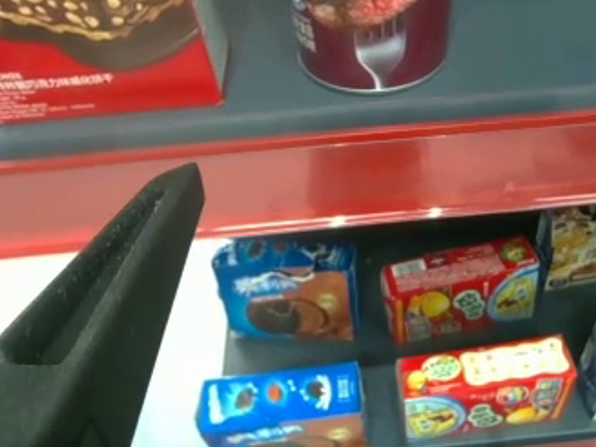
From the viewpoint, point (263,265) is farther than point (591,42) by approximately 30.8 cm.
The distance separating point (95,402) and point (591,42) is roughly 23.6 cm.
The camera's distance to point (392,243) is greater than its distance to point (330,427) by 11.0 cm.
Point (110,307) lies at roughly 9.2 cm from the camera.
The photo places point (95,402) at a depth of 8.7 cm.
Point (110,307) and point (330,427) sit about 40.7 cm from each other.
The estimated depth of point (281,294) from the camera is 55.5 cm.
